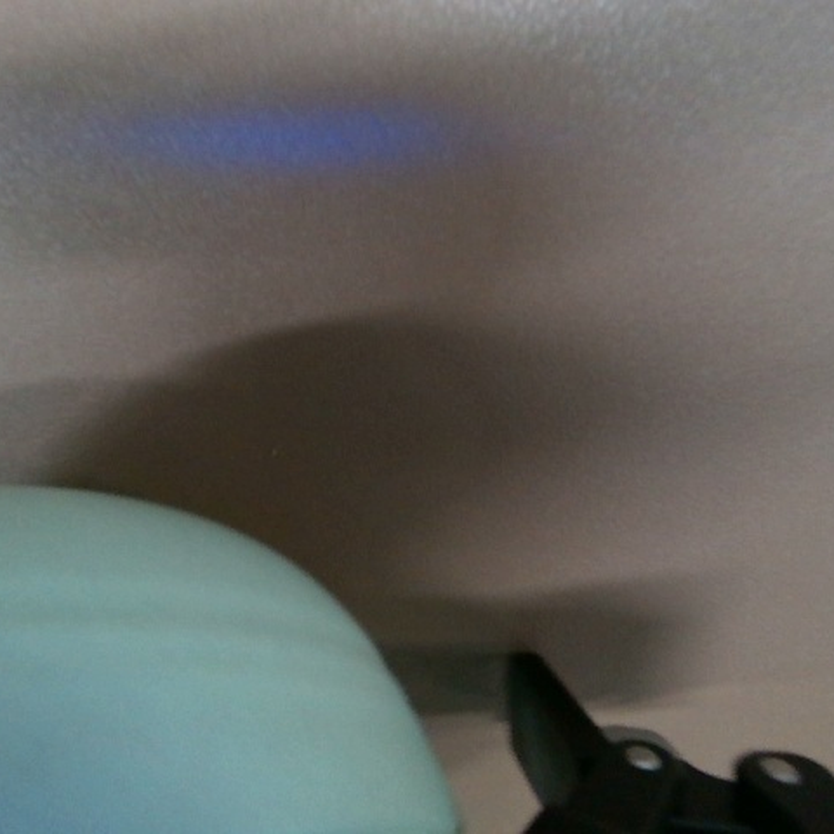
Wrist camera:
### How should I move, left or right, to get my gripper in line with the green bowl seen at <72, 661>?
left

